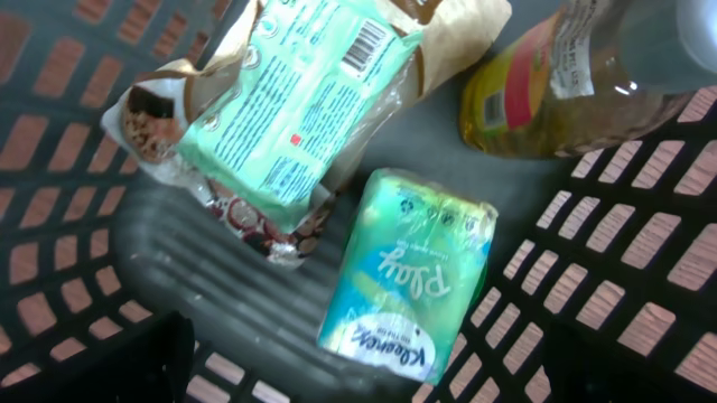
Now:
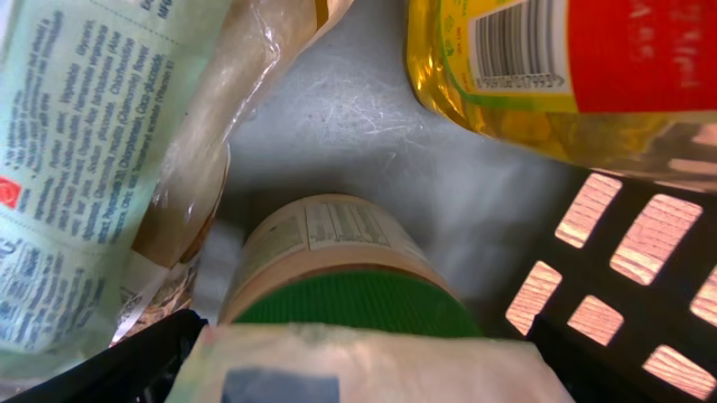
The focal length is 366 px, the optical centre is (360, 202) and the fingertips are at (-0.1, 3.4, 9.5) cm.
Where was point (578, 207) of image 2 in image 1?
[548, 211]
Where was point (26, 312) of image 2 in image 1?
[288, 186]
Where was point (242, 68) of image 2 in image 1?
[384, 108]
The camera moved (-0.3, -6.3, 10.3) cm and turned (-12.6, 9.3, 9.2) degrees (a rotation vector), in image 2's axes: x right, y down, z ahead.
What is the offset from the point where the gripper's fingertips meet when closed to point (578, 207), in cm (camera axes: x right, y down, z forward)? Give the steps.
In image 1: (548, 211)
Lens distortion: small
With the camera's turn undone = (548, 211) rotated by (12.6, -9.3, -9.2) degrees = (475, 107)
Parallax in x = 475 - 578 = -103 px
Pixels from centre = 475 - 360 = 115 px
Depth = (focal length * move right - pixels from centre * move ahead) / parallax = (366 * (-0.3) - 115 * 10.3) / (-103) = (-109.8 - 1184.5) / (-103) = -1294.3 / (-103) = 12.6 cm
Right of the camera ≈ 7.7 cm
Down from the camera ≈ 0.2 cm
Offset = (right, down, depth) - fingertips = (7.7, 0.2, 12.6) - (-0.1, 3.4, 9.5) = (7.8, -3.2, 3.1) cm
Would the fingertips close on that exact spot? no
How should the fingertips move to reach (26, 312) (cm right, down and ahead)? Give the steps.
In image 1: (288, 186)
Lens distortion: small
With the camera's turn undone = (288, 186) rotated by (12.6, -9.3, -9.2) degrees = (212, 119)
Parallax in y = 119 - 312 = -193 px
Pixels from centre = 119 - 202 = -83 px
Depth = (focal length * move down - pixels from centre * move ahead) / parallax = (366 * (-6.3) - (-83) * 10.3) / (-193) = (-2305.8 - (-854.9)) / (-193) = -1450.9 / (-193) = 7.5 cm
Right of the camera = (x - centre x) * depth / focal length = (26 - 360) * 7.5 / 366 = -6.8 cm
Down from the camera = (y - centre y) * depth / focal length = (312 - 202) * 7.5 / 366 = 2.3 cm
Offset = (right, down, depth) - fingertips = (-6.8, 2.3, 7.5) - (-0.1, 3.4, 9.5) = (-6.7, -1.1, -2.0) cm
Would the fingertips close on that exact spot? no
